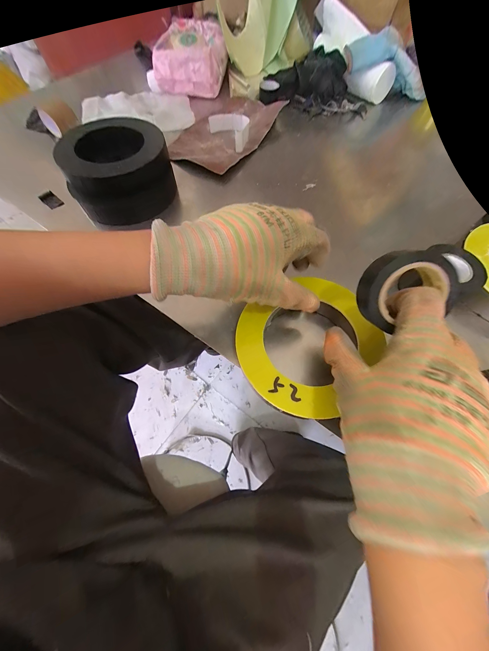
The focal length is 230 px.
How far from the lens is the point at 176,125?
43.0cm

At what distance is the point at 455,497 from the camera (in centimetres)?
11.0

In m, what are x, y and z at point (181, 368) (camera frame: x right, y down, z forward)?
(-0.260, 0.179, 0.962)

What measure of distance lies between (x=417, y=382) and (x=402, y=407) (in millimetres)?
17

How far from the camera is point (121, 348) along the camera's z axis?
35.6cm

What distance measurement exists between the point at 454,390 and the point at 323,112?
552 mm

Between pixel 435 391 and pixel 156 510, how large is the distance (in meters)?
0.374

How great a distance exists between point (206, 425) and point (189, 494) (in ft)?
1.538

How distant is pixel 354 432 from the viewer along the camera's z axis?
0.454 ft

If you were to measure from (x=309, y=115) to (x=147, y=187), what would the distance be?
367 mm

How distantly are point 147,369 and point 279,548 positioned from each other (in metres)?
0.783

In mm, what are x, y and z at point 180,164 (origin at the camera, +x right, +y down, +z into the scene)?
(-103, -262, 377)

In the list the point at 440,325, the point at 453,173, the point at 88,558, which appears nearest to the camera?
the point at 440,325

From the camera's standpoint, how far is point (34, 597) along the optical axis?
218 millimetres

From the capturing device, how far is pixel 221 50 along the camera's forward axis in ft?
1.467

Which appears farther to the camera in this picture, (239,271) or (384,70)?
(384,70)

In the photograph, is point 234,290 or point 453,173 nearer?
point 234,290

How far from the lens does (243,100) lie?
1.504ft

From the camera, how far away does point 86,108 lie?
0.502 m

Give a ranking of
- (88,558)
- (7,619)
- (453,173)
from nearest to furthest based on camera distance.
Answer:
1. (7,619)
2. (88,558)
3. (453,173)

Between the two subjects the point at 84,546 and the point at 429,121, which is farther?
the point at 429,121

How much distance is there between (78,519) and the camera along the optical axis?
0.264 meters

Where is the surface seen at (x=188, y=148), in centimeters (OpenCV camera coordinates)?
(-9.7, -30.6, 40.1)
